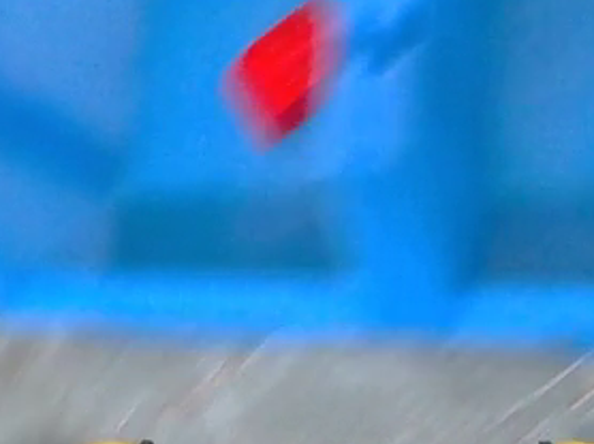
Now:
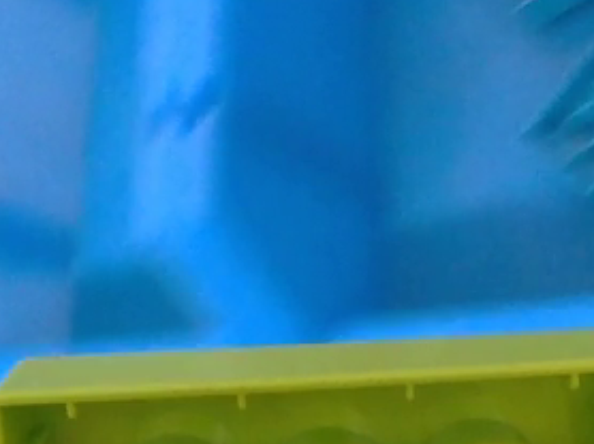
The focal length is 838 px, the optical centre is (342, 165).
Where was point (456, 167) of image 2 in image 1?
[563, 141]
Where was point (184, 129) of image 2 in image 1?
[376, 68]
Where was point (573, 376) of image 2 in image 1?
moved
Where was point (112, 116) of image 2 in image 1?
[172, 34]
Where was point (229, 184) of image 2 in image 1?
[418, 133]
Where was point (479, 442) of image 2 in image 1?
moved
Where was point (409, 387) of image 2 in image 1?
moved
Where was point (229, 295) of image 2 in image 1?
[389, 248]
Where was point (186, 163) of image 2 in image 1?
[378, 105]
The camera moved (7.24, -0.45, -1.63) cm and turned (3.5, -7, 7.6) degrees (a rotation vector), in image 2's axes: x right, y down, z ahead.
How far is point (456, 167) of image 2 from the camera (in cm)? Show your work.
In image 1: (563, 141)
Lens distortion: small
With the camera's turn undone = (563, 141) rotated by (-3.5, 7, -7.6) degrees = (674, 155)
Parallax in x = 674 - 456 = 218 px
Pixels from centre = 674 - 342 = 332 px
Depth = (focal length * move right - pixels from centre * move ahead) / parallax = (838 * 7.24 - 332 * (-1.63)) / 218 = (6067.12 - (-541.16)) / 218 = 6608.28 / 218 = 30.3 cm
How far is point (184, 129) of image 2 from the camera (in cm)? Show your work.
In image 1: (376, 68)
Lens distortion: small
With the camera's turn undone = (376, 68) rotated by (-3.5, 7, -7.6) degrees = (469, 108)
Parallax in x = 469 - 184 = 285 px
Pixels from centre = 469 - 342 = 127 px
Depth = (focal length * move right - pixels from centre * move ahead) / parallax = (838 * 7.24 - 127 * (-1.63)) / 285 = (6067.12 - (-207.01)) / 285 = 6274.13 / 285 = 22.0 cm
